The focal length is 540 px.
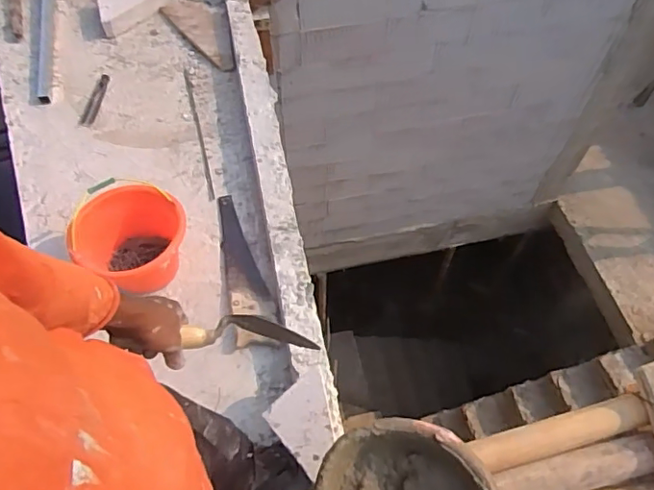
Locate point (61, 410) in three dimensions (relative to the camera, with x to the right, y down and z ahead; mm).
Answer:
(-129, 81, 264)

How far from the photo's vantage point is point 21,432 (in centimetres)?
23.8

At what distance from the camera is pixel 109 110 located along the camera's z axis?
1849 millimetres

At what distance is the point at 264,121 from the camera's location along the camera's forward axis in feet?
5.641

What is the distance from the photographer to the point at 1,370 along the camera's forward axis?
242 millimetres

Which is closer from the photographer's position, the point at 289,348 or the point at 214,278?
the point at 289,348

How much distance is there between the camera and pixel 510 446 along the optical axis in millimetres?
1054

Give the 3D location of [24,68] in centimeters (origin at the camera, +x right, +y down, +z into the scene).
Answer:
(-107.1, -62.4, 192.3)

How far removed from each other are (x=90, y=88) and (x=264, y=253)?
918mm

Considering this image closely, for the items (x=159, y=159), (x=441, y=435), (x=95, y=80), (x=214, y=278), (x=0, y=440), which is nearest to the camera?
(x=0, y=440)

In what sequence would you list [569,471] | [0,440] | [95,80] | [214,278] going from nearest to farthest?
[0,440], [569,471], [214,278], [95,80]

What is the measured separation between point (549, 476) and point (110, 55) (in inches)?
75.10

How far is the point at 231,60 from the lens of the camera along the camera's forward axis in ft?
6.302

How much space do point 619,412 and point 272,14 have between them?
1.998 metres

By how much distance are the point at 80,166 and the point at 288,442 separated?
1.115m

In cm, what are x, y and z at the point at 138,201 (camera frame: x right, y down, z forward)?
(-50.0, -11.6, 144.1)

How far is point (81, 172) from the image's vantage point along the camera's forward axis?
171.2 cm

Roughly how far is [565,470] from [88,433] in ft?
3.295

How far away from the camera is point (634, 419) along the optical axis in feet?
3.536

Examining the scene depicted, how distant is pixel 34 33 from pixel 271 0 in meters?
0.927

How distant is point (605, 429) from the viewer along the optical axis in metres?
1.047

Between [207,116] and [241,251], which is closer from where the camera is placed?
[241,251]

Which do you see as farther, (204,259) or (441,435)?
(204,259)
